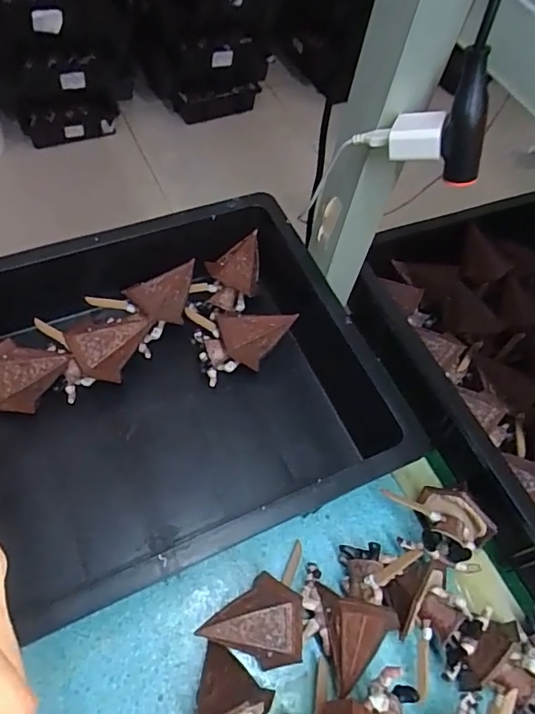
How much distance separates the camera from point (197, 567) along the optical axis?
1.418 feet

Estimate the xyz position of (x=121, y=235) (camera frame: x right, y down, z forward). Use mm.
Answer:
(-139, -116, 487)

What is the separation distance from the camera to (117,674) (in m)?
0.392

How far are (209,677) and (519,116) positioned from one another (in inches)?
30.56

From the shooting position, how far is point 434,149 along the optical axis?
323 millimetres

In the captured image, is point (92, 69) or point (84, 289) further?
point (92, 69)

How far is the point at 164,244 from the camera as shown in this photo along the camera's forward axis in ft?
1.650

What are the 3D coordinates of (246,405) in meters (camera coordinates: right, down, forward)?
(-0.020, 0.048, 0.498)

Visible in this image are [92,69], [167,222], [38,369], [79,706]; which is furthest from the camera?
[92,69]

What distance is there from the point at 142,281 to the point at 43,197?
1447 millimetres

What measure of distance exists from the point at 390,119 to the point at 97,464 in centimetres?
36.7

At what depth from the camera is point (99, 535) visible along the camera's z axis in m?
0.426

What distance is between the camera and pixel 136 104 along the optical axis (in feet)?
5.341

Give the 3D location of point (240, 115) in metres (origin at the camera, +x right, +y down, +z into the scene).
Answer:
(-0.092, -0.813, 1.711)

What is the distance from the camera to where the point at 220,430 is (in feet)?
1.591

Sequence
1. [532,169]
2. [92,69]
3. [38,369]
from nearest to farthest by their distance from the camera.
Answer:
[38,369] < [532,169] < [92,69]

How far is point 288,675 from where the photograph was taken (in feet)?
1.327

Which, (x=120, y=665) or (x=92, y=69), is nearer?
(x=120, y=665)

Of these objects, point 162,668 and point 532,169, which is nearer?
point 162,668

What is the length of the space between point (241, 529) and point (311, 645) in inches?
5.07

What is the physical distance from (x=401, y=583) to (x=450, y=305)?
32.6 cm

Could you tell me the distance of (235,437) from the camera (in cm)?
48.3

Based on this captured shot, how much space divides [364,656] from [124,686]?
184 millimetres
